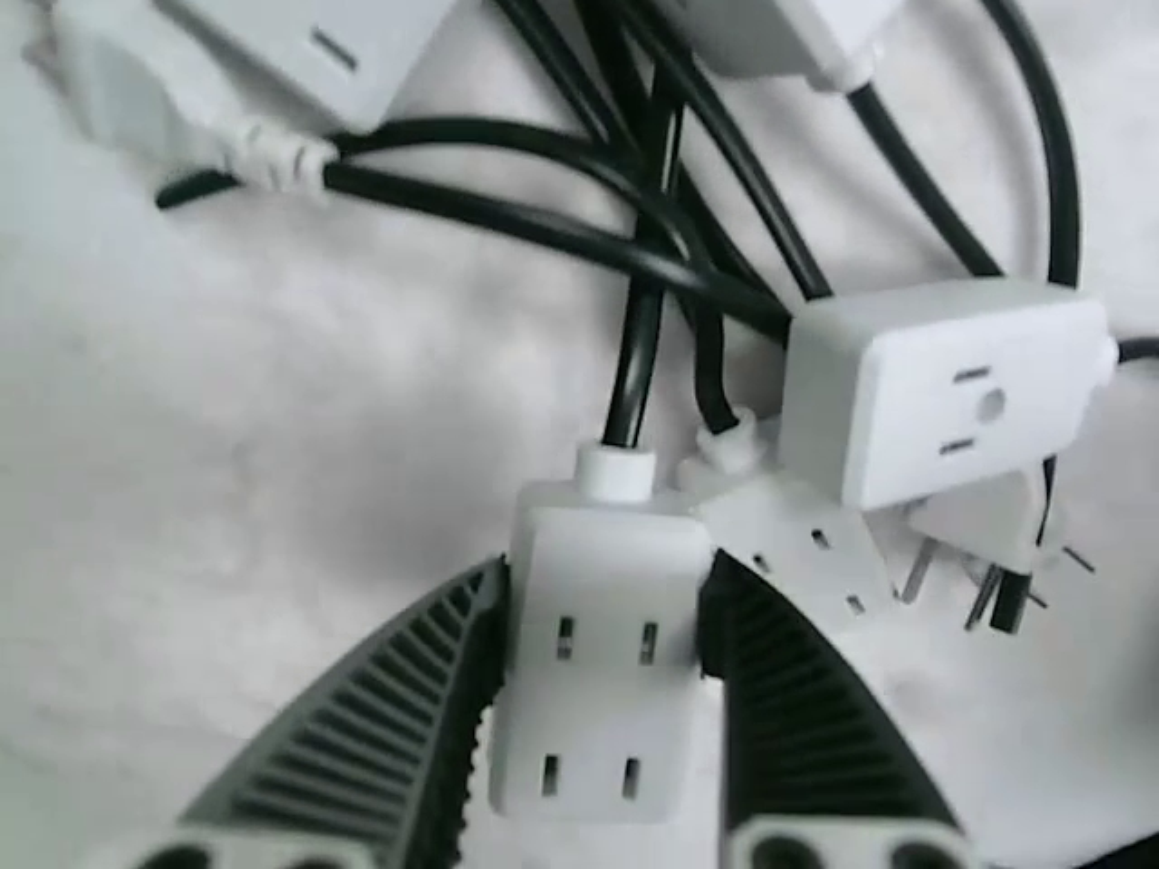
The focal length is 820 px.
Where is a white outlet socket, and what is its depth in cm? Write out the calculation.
Pixel: (598, 661)
Opposite edges: (582, 823), (622, 448)
Apparent size = √((622 - 582)² + (823 - 448)²) = 377 px
Actual size ≈ 5.7 cm
Distance = focal length · actual size / apparent size = 820 · 5.7 / 377 = 12.4 cm
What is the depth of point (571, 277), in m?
0.131
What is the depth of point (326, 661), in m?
0.186
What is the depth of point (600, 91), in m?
0.120
